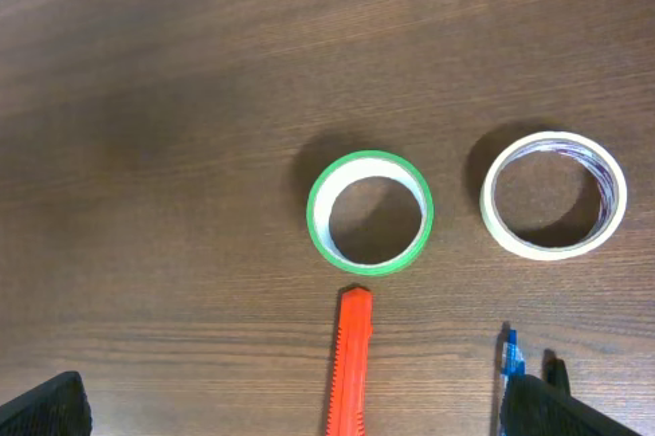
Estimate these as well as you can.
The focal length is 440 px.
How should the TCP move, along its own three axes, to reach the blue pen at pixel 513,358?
Right: 154 mm; down: 142 mm; forward: 178 mm
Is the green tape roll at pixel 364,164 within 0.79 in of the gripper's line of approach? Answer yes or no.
No
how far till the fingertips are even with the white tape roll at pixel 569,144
239 mm
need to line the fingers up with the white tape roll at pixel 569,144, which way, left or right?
Right
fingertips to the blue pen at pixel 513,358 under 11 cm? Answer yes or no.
No
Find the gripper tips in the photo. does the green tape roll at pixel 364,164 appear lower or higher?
Higher
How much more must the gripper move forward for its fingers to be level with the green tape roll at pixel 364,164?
247 mm
